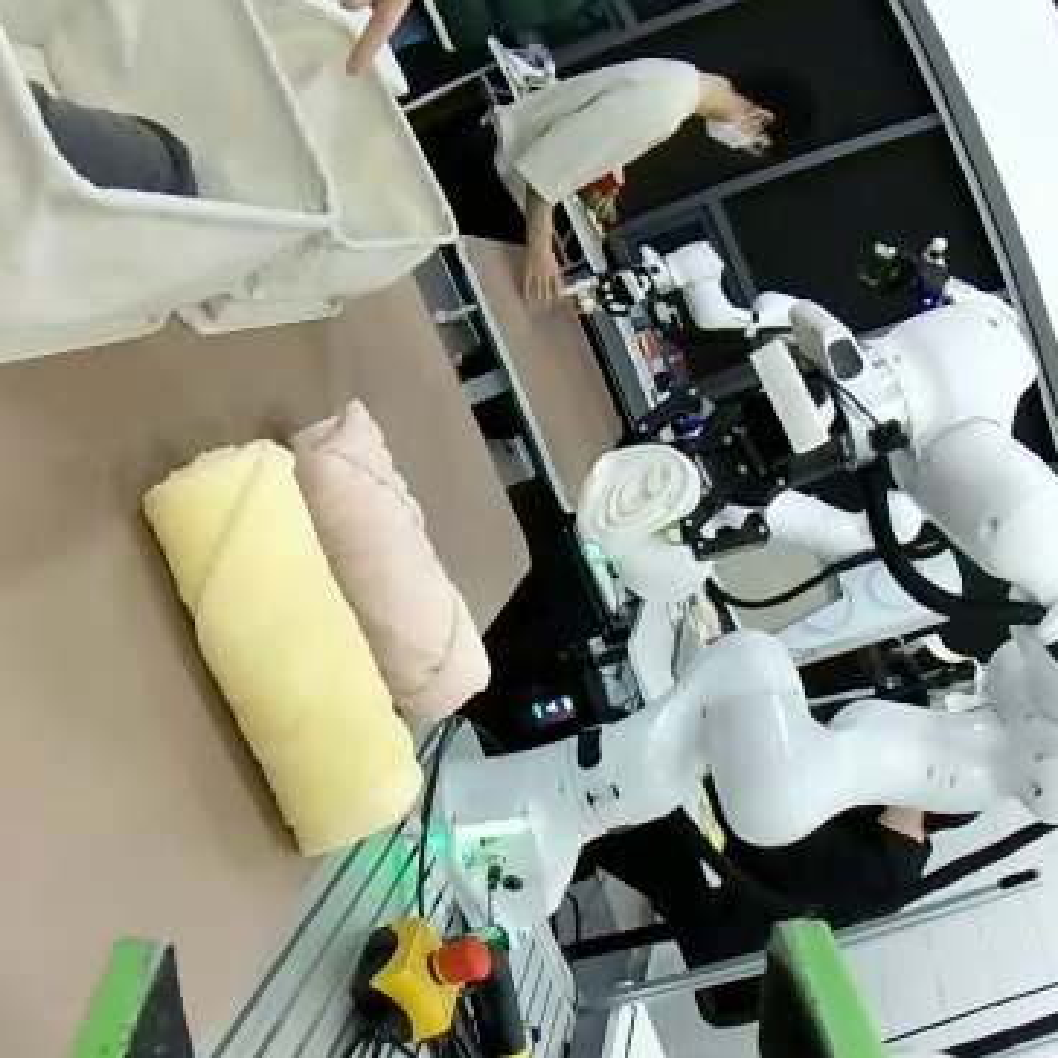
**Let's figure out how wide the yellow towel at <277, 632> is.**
7.9 cm

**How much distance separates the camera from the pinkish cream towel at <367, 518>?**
66.6 cm

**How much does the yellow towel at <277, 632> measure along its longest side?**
21.0 cm

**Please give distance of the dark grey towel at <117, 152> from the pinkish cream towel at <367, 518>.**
28.5 cm

